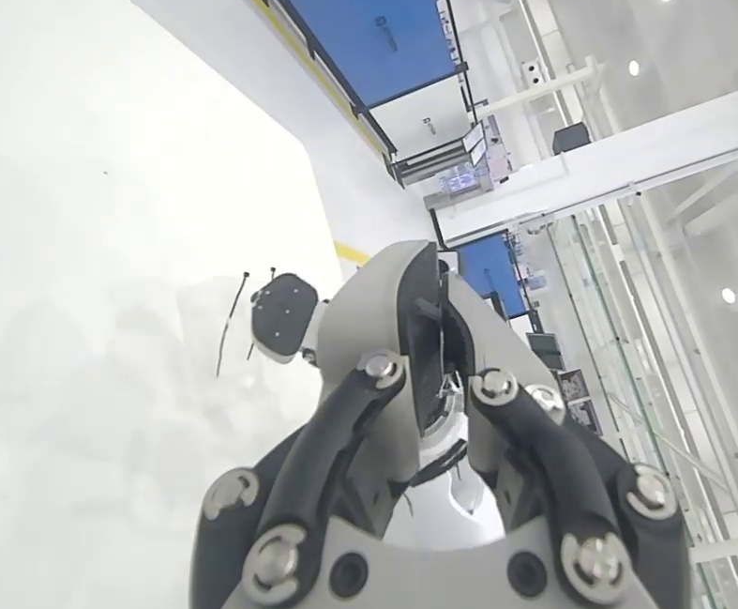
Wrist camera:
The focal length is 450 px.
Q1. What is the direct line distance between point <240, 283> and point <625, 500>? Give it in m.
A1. Close to 0.468 m.

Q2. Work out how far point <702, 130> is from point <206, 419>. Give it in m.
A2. Looks like 3.517 m.

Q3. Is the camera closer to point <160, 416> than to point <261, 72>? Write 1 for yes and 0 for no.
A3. 1

